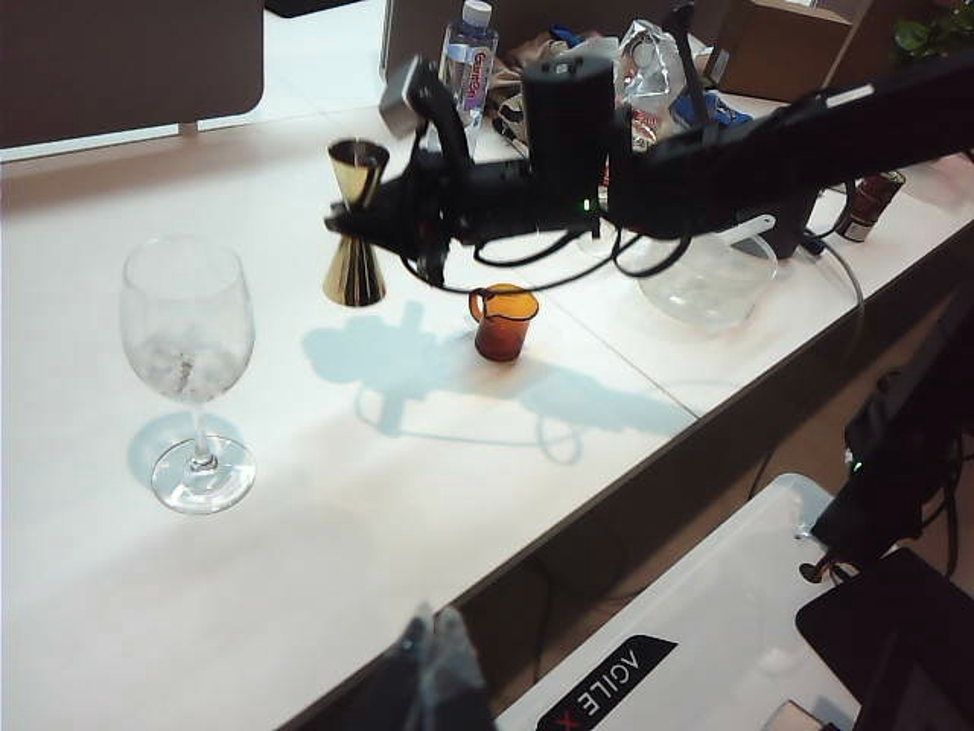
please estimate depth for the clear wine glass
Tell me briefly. Close to 40.9 cm.
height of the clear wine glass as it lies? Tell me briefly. Its top is 20.0 cm up.
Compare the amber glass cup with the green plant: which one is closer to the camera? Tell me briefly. The amber glass cup.
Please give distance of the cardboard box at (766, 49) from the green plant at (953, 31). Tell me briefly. Close to 35.7 cm.
